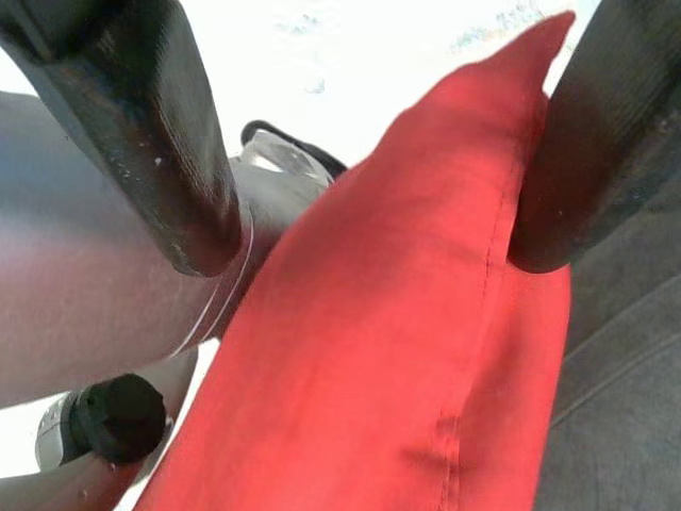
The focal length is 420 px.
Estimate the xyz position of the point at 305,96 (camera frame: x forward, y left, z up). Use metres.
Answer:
(0.617, 0.055, 0.242)

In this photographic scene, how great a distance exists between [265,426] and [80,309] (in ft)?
0.198

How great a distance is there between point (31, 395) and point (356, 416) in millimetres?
94

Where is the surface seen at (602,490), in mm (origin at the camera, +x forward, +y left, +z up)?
(309, -193, -171)

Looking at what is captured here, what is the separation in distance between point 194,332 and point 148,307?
1.19 inches

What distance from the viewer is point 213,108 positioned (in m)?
0.077

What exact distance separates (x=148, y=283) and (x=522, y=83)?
0.363 ft

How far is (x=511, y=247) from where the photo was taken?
0.294 feet

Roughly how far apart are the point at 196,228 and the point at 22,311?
0.176 ft

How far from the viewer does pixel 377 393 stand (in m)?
0.077

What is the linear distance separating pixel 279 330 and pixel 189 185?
1.30 inches

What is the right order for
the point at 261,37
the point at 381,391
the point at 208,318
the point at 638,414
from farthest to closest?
the point at 261,37 > the point at 638,414 > the point at 208,318 > the point at 381,391

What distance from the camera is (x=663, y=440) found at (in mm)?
301

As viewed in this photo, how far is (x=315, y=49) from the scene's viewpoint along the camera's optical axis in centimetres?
60.5

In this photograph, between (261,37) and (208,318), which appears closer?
(208,318)

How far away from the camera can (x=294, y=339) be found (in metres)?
0.081

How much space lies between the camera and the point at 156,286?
0.403ft

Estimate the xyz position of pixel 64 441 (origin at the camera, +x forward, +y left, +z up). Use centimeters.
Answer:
(35.4, 23.8, -15.4)

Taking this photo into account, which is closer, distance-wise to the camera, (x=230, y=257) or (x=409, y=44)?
(x=230, y=257)

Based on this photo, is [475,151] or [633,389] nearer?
[475,151]

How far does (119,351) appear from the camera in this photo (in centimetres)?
12.5

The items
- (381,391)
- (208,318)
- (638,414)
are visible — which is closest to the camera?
(381,391)

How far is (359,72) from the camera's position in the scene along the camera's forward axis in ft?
2.016
